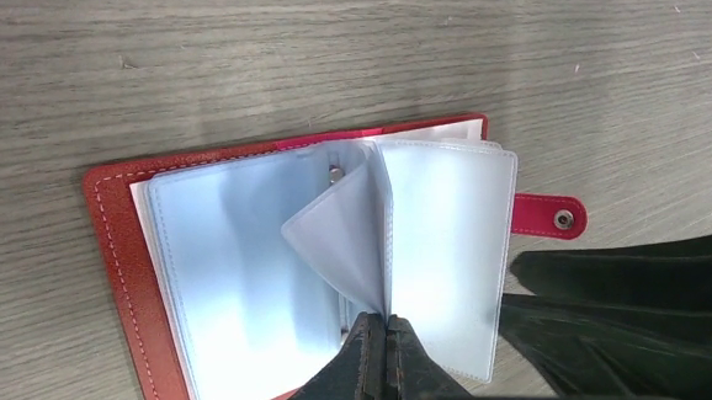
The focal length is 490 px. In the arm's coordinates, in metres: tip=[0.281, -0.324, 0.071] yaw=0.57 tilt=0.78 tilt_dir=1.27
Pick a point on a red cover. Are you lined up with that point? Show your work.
Red cover: pixel (105, 185)
Spot straight below the gripper: (304, 270)
Gap right in the image ≈ -0.060 m
Gap up in the image ≈ 0.042 m
Image right, in the arm's axes = (cos(yaw), sin(yaw)) = (cos(0.57), sin(0.57)) = (0.842, 0.540)
Image up, in the arm's axes = (-sin(yaw), cos(yaw)) = (-0.540, 0.842)
Move = gap right × image right + gap up × image up = -0.060 × (0.842, 0.540) + 0.042 × (-0.540, 0.842) = (-0.073, 0.003) m
New position = tip + move = (0.281, -0.324) + (-0.073, 0.003) = (0.208, -0.321) m
Distance to move = √((-0.073)² + 0.003²) = 0.073 m
Lined up (within 0.02 m)? 0.073 ≥ 0.02, so no
